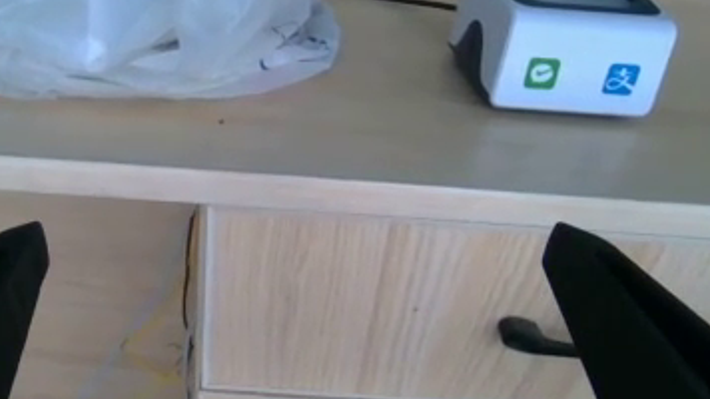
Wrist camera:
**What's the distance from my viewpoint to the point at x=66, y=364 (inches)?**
About 36.9 in.

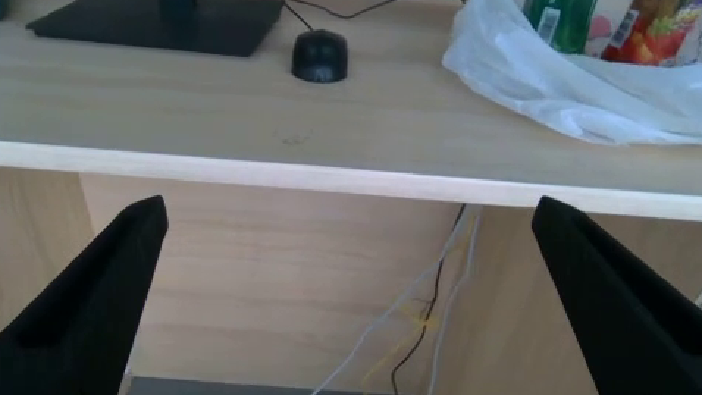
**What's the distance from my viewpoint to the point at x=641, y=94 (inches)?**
About 13.3 in.

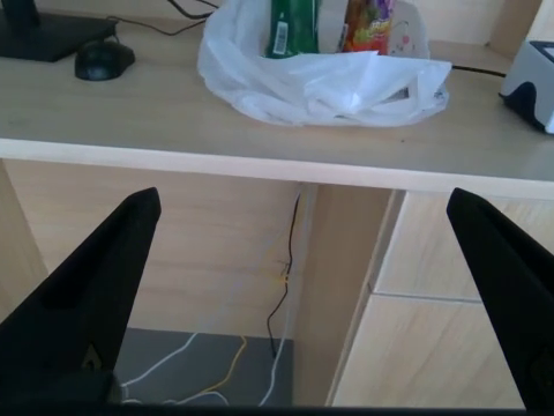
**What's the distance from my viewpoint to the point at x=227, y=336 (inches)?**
About 45.3 in.

